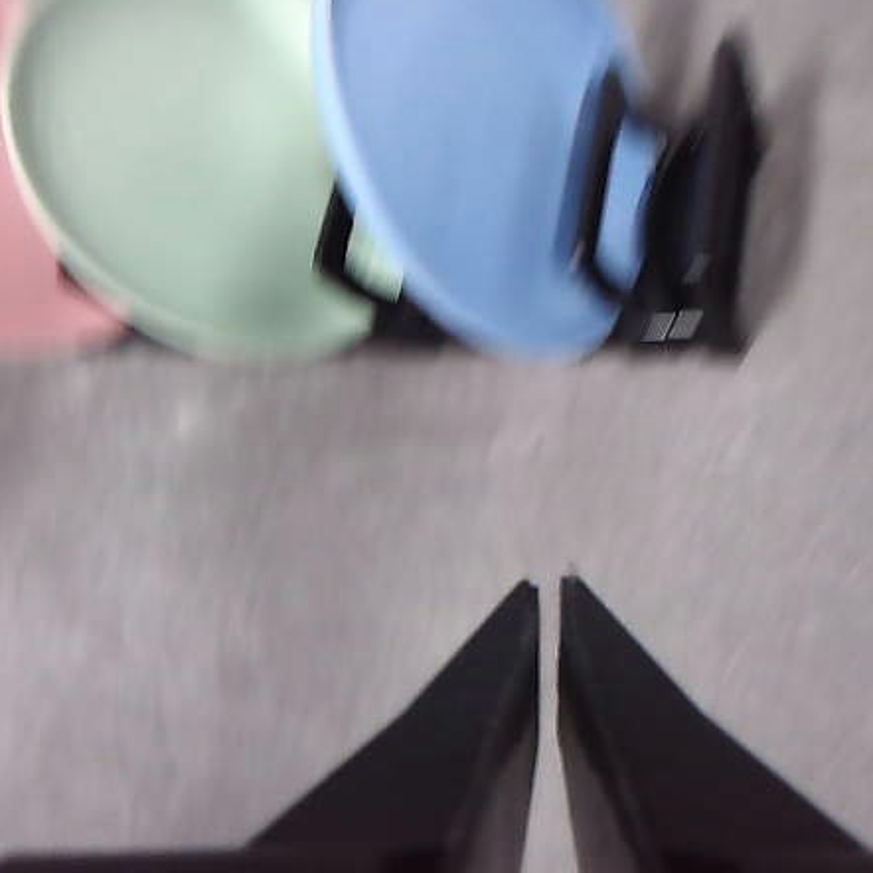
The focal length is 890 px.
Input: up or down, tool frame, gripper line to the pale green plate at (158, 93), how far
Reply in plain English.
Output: From the hand camera's perspective, the pale green plate at (158, 93) is offset from the gripper centerline by 2.1 inches up.
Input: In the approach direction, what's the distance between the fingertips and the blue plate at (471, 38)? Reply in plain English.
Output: The forward offset of the blue plate at (471, 38) from the gripper's fingertips along the tool axis is 11.1 inches.
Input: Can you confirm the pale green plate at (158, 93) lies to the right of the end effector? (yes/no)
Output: no
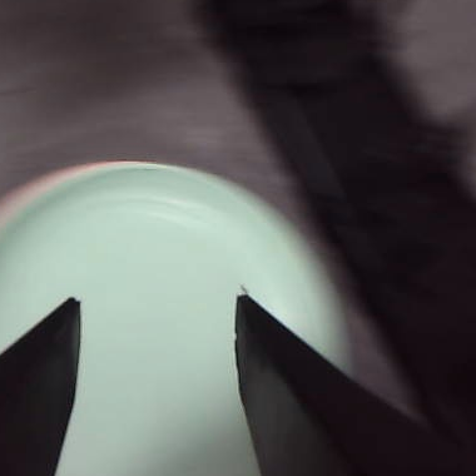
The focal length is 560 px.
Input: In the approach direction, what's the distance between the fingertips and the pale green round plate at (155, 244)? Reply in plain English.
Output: The forward offset of the pale green round plate from the gripper's fingertips along the tool axis is 7.5 inches.
